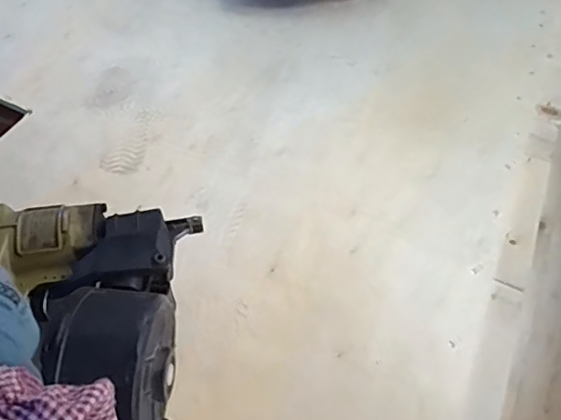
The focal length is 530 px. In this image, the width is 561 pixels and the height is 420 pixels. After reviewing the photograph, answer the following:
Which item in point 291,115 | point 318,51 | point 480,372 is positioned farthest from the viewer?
point 318,51

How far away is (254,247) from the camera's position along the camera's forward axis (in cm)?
61.1

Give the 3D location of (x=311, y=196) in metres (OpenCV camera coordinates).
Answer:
(0.034, -0.018, 0.659)

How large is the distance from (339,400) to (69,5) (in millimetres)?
765

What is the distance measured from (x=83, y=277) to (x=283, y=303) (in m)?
0.217

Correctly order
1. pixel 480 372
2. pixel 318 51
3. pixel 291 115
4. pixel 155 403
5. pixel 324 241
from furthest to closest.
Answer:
pixel 318 51 > pixel 291 115 > pixel 324 241 > pixel 480 372 > pixel 155 403

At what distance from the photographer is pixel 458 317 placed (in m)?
0.583

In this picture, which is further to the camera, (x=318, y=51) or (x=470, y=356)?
(x=318, y=51)

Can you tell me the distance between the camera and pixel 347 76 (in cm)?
80.1

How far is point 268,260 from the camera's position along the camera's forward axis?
23.77 inches

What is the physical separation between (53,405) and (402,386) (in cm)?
36.7

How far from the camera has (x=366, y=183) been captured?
681 millimetres

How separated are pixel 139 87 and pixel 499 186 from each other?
0.499 meters

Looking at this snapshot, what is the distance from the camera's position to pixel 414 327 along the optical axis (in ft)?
1.870

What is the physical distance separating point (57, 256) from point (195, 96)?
0.360 metres

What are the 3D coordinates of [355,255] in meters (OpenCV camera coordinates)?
(0.080, 0.049, 0.619)

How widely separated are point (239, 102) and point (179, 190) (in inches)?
7.09

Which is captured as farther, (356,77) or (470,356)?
(356,77)

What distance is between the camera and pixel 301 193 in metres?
0.660

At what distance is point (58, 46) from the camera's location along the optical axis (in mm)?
800

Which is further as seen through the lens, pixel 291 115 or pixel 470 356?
pixel 291 115

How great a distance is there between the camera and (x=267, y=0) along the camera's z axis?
0.901 metres

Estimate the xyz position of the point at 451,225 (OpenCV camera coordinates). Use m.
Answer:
(0.190, 0.016, 0.650)
